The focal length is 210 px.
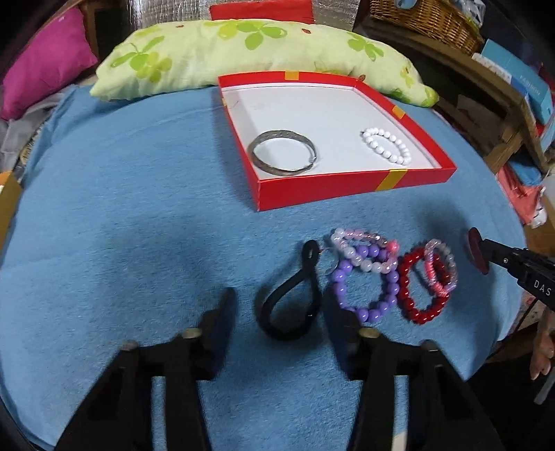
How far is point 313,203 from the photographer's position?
16.9 cm

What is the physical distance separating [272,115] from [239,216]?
0.157 m

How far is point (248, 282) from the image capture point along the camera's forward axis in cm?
13.4

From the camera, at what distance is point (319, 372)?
11.1 centimetres

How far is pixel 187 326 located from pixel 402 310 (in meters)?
0.149

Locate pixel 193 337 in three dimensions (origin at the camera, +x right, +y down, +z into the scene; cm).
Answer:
(-3.2, 3.8, 7.1)

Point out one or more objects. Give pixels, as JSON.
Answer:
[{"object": "black hair tie", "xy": [290, 305]}, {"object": "white bead bracelet", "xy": [387, 144]}, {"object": "silver bangle", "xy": [283, 156]}]

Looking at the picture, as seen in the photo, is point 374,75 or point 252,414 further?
point 374,75

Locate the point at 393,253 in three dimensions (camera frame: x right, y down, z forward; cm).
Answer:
(8.7, 1.2, 14.1)

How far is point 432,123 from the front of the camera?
1.135 ft

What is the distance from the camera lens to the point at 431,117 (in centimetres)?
37.5

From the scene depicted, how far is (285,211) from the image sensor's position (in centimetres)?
16.2

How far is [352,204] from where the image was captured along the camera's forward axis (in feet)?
0.566

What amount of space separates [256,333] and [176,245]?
83 millimetres

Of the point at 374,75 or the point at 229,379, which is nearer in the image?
the point at 229,379

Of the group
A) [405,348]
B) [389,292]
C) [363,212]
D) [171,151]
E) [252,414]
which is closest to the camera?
[405,348]

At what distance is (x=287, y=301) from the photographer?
0.131 metres

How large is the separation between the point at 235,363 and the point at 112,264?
4.61 inches
